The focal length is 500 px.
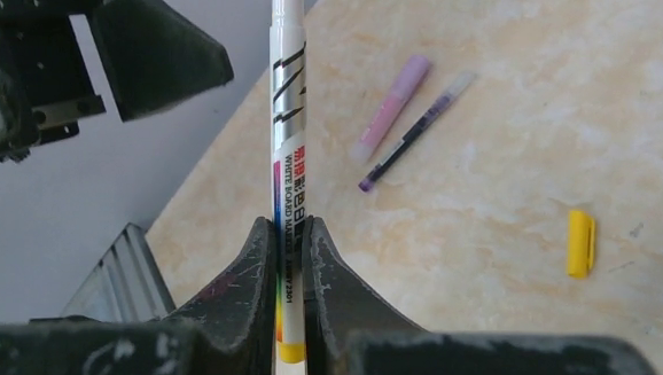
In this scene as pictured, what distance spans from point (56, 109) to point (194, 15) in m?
0.493

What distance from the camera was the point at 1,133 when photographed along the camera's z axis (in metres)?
0.112

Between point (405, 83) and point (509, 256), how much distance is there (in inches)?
7.67

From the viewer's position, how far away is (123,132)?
2.191ft

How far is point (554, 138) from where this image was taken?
36.4cm

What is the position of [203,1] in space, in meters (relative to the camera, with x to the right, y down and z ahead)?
(-0.171, -0.248, 0.643)

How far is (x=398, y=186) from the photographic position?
1.434ft

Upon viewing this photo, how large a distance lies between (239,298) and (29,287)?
2.436 feet

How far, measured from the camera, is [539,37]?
1.346 ft

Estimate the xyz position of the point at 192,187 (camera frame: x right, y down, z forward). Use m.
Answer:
(-0.190, 0.000, 0.667)

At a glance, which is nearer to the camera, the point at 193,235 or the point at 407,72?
the point at 407,72

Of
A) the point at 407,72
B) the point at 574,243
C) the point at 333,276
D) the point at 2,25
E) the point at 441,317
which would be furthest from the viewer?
the point at 407,72

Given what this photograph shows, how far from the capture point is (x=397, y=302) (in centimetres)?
38.7

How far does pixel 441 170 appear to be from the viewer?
1.361 ft

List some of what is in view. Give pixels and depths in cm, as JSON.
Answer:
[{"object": "thin purple-tipped pen", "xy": [419, 127], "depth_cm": 44.2}, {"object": "black-and-white pen", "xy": [290, 86], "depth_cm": 13.2}, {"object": "pale pink pen", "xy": [394, 104], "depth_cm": 46.5}, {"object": "orange-yellow cap", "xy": [579, 243], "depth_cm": 31.2}]

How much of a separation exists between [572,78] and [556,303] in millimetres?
170

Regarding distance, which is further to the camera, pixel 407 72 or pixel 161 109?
pixel 407 72

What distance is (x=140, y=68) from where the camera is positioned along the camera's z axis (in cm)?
18.7
